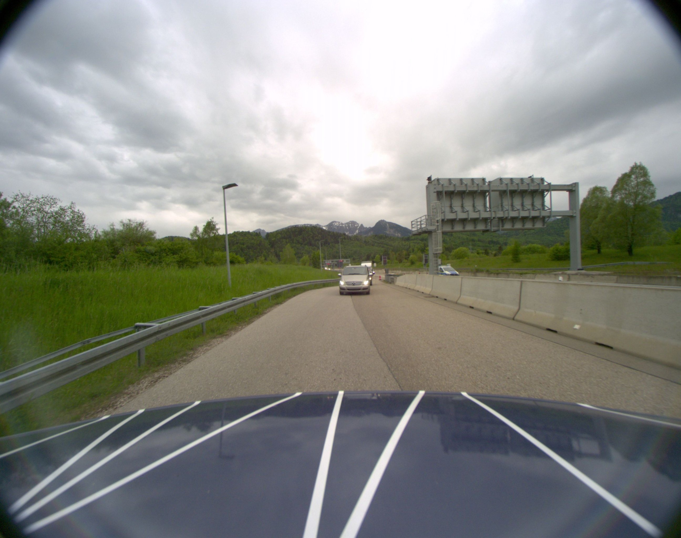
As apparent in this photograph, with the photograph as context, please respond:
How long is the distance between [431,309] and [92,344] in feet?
32.6

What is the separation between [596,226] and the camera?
136ft

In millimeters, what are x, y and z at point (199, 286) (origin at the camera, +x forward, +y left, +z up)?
(11227, 6690, -697)

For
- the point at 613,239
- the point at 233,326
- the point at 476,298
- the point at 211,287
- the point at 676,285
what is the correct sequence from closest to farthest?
the point at 233,326
the point at 476,298
the point at 211,287
the point at 676,285
the point at 613,239

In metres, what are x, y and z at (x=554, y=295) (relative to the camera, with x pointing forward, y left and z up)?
(5.64, -5.01, -0.57)

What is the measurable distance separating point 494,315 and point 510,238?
285 ft

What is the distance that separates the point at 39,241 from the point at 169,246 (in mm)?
8376

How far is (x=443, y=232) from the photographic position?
23.1 meters

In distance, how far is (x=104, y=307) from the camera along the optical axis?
6.27 metres

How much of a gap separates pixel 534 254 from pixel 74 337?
257ft

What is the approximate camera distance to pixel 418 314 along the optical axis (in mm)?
8653

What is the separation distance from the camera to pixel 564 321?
5.33m

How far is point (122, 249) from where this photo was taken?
16481 mm

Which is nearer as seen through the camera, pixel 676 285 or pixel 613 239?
pixel 676 285

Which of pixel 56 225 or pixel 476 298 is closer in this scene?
pixel 476 298

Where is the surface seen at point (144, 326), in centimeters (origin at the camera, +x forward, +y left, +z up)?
(596, 492, -135)

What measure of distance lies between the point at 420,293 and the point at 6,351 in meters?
15.8

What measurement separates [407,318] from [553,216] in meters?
24.2

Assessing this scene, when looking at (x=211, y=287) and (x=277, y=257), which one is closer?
(x=211, y=287)

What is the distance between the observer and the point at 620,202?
37.6 meters

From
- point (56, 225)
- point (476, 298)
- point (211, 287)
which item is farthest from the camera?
point (56, 225)

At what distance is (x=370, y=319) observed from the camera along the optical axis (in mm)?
7817

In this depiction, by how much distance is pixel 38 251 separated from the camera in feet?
31.5
